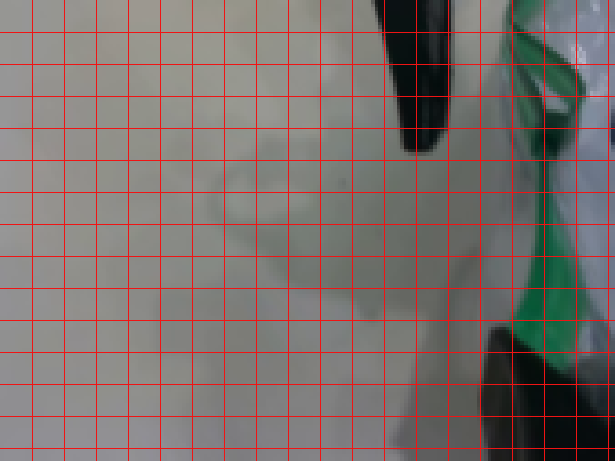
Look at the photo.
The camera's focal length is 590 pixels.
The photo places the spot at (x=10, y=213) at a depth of 0.295 metres.
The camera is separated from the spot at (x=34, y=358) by 0.262 metres.
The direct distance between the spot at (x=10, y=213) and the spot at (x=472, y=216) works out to 0.225 metres.
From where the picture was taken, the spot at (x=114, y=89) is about 0.323 metres away.
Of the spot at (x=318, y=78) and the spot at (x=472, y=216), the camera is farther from the spot at (x=318, y=78).
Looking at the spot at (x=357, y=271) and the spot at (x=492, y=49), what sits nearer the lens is the spot at (x=357, y=271).
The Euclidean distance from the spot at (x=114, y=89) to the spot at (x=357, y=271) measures 0.170 metres.
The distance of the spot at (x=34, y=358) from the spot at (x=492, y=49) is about 0.270 metres.
